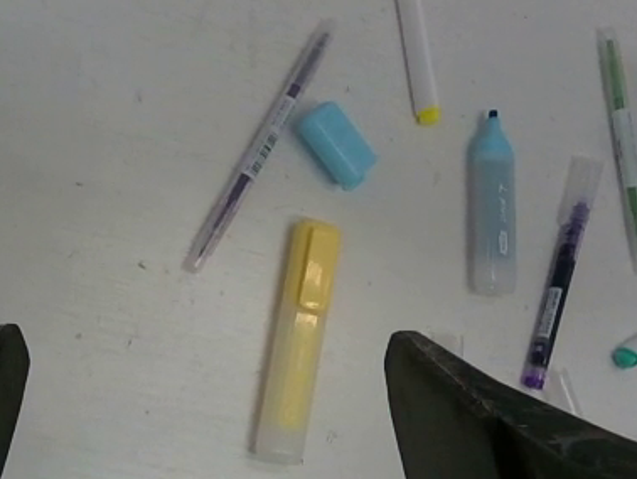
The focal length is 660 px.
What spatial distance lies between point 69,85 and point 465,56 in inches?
8.83

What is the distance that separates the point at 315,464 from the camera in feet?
1.061

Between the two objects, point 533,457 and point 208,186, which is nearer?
point 533,457

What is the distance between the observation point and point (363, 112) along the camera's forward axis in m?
0.364

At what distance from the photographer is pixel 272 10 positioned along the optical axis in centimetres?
35.0

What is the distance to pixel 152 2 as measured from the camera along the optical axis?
1.060 ft

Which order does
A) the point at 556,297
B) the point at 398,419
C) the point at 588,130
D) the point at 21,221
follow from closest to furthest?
the point at 398,419 < the point at 21,221 < the point at 556,297 < the point at 588,130

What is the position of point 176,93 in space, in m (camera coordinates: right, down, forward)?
(-0.070, -0.071, 0.321)

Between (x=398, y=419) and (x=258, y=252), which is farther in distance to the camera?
(x=258, y=252)

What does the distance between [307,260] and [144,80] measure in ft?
0.386

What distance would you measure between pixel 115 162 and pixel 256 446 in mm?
149

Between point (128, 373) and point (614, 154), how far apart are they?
1.057ft

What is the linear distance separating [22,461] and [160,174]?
0.144m

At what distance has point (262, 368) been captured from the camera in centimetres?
31.8

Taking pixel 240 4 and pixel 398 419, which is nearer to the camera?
pixel 398 419

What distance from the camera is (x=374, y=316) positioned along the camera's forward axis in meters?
0.349

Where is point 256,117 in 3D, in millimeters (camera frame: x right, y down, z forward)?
(-32, -62, 338)

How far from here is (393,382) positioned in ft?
0.483

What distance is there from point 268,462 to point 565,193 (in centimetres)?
23.7

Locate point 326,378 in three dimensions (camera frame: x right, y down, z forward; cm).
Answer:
(0.3, 7.0, 33.3)

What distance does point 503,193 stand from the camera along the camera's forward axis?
14.86 inches

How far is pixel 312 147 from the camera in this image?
1.110ft

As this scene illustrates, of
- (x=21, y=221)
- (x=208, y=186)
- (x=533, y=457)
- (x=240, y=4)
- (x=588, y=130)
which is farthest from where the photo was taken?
(x=588, y=130)
